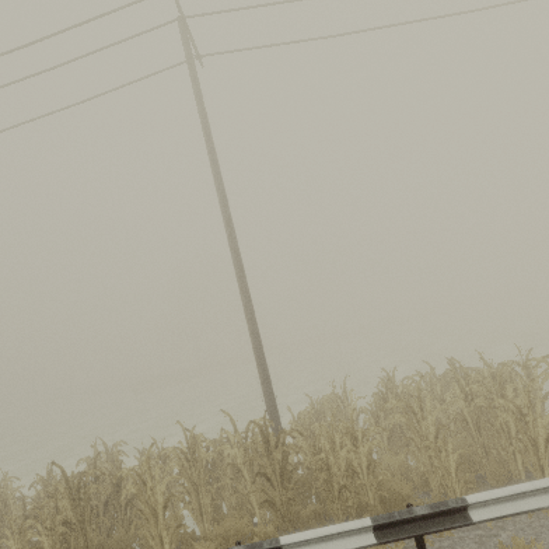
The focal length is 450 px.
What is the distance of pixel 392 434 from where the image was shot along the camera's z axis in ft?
30.9

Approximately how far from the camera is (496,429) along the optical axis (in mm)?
7497

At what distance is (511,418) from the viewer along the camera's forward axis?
6824 mm

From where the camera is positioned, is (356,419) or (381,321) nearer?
(356,419)

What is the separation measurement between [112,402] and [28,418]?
2031cm

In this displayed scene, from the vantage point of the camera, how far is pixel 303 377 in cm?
3498

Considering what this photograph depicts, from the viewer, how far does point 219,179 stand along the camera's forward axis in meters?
12.2

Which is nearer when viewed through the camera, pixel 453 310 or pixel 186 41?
pixel 186 41

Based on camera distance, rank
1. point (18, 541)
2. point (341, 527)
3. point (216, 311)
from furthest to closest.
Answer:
1. point (216, 311)
2. point (18, 541)
3. point (341, 527)

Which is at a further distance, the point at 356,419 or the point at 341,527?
the point at 356,419

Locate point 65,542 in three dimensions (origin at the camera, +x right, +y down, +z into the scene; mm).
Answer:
(-3477, 4474, 6574)

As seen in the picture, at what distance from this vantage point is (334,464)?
6.64m

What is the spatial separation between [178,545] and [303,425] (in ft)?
12.4

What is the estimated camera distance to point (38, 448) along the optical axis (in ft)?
91.9

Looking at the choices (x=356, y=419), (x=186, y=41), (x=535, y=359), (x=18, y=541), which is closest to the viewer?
(x=18, y=541)

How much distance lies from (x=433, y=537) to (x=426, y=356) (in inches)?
990

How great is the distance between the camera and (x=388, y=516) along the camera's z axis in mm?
4646
